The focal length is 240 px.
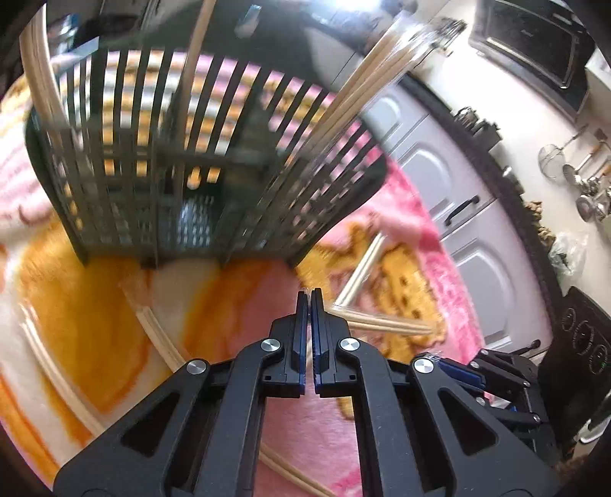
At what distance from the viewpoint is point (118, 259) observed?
122mm

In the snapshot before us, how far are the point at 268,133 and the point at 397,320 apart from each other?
0.213 m

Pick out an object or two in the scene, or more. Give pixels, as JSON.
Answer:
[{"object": "blanket", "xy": [96, 306]}]

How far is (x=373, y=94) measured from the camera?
0.123 m

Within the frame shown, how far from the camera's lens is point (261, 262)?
7.14 inches

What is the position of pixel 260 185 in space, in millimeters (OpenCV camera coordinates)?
(-20, -26, 104)

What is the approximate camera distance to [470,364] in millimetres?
124

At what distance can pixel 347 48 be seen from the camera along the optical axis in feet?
3.351

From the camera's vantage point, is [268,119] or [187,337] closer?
[268,119]

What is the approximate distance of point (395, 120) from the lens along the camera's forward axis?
77.5 cm

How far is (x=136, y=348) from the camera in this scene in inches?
4.10

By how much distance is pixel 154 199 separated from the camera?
92 mm

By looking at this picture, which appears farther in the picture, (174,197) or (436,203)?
(436,203)

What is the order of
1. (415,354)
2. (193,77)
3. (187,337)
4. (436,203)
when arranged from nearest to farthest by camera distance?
(193,77), (187,337), (415,354), (436,203)

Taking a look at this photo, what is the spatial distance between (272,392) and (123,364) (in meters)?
0.102

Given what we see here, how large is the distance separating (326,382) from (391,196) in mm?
348

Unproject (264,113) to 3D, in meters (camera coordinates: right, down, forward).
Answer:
(-0.022, -0.069, 0.110)

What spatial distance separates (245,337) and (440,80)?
5.832 ft
